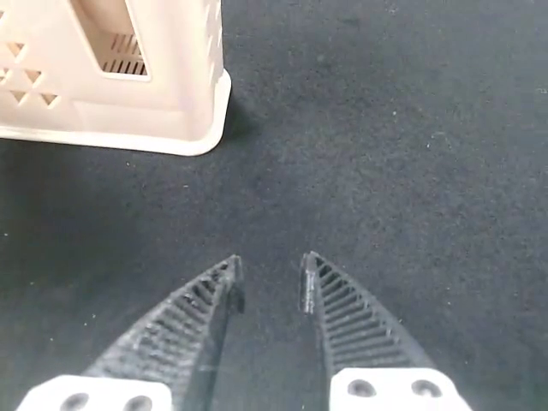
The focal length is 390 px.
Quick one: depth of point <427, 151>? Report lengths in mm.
237 mm
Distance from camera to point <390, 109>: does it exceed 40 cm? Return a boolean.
false
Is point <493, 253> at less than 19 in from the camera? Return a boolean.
true
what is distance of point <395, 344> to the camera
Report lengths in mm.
92 mm
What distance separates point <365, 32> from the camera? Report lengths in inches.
10.9 in
